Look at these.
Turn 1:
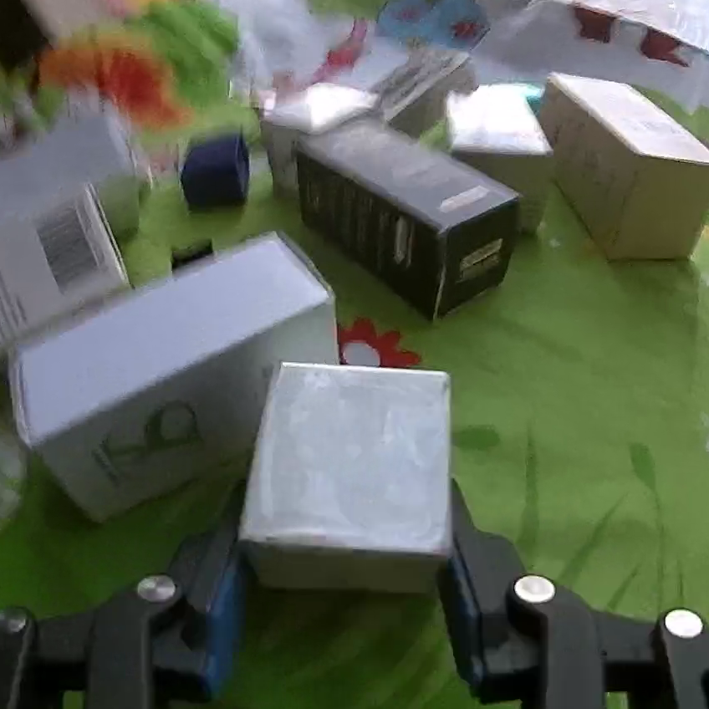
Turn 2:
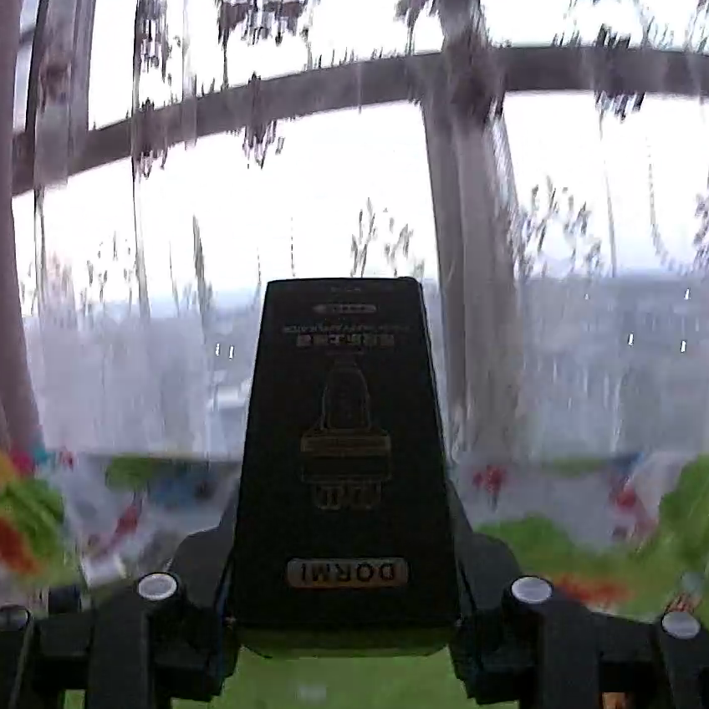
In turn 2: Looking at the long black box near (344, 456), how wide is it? 0.037m
